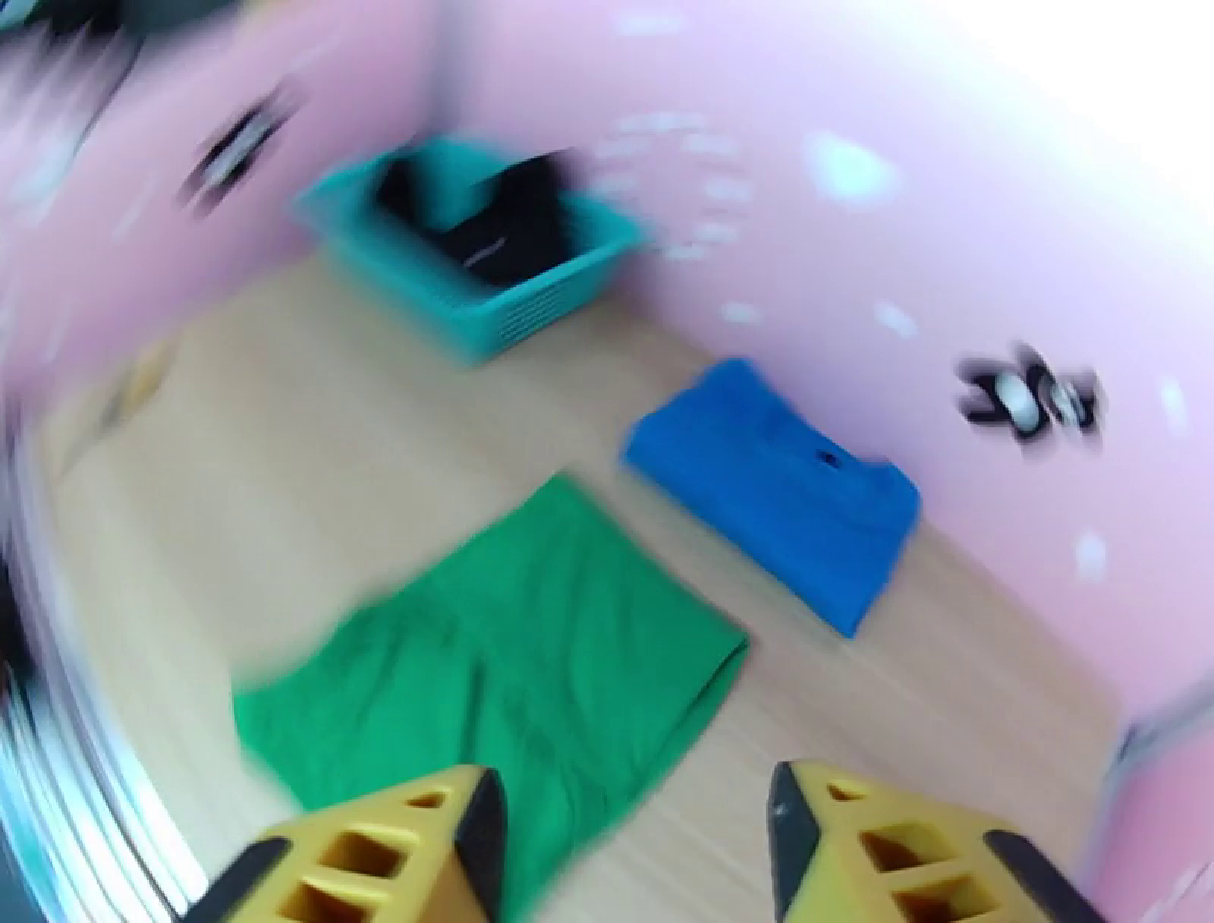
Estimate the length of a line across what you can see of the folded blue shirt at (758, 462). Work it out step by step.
Real span ≈ 25.2 cm
Edge pixels: (676, 396), (893, 570)
Span in the image = sqrt((893 - 676)^2 + (570 - 396)^2) = 278 px
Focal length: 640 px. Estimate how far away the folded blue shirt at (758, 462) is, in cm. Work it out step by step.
Depth = focal length * real span / span in the image = 640 * 25.2 / 278 = 58.0 cm
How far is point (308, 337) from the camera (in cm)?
61.2
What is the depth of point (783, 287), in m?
0.601
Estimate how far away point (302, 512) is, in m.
0.482
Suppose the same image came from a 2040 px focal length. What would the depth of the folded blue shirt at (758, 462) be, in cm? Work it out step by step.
Depth = focal length * real span / span in the image = 2040 * 25.2 / 278 = 184.9 cm
